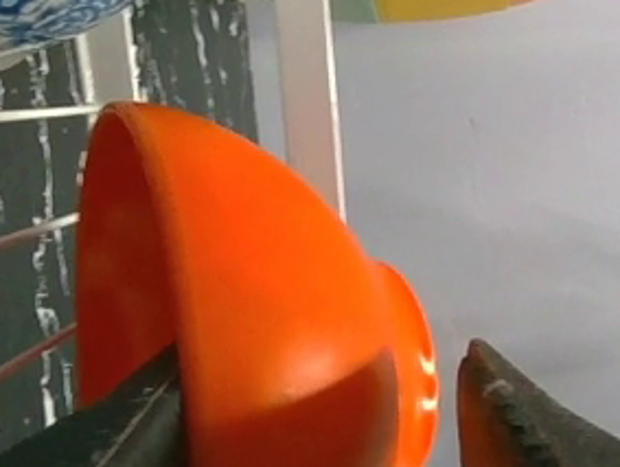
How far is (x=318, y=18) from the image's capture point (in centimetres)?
22.6

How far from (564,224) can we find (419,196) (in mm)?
113

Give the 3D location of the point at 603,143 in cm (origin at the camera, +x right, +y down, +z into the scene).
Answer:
(22.2, -6.8, 63.9)

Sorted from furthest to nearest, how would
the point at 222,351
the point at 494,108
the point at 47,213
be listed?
the point at 494,108, the point at 47,213, the point at 222,351

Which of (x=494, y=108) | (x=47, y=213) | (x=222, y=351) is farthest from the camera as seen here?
(x=494, y=108)

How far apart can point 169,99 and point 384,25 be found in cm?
26.2

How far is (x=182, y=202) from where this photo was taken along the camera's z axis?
136mm

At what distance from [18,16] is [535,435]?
11.6 centimetres

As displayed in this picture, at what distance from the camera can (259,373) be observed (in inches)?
4.90

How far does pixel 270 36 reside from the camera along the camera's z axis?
26.48 inches

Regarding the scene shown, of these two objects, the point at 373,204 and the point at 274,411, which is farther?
the point at 373,204

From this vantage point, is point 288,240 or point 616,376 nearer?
point 288,240

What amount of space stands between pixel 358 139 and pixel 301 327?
54.2 centimetres

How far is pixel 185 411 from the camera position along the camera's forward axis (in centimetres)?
12.0

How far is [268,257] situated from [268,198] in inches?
0.56

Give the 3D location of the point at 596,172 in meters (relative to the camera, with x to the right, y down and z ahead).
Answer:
(0.218, -0.046, 0.644)

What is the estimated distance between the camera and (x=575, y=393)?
0.680 meters

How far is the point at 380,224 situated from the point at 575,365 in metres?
0.192

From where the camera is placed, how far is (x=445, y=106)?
650 mm

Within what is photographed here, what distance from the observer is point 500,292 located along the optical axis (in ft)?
2.203

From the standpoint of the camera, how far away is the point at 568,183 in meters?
0.648

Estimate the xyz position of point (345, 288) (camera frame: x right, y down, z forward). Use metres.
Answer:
(0.006, 0.009, 0.141)
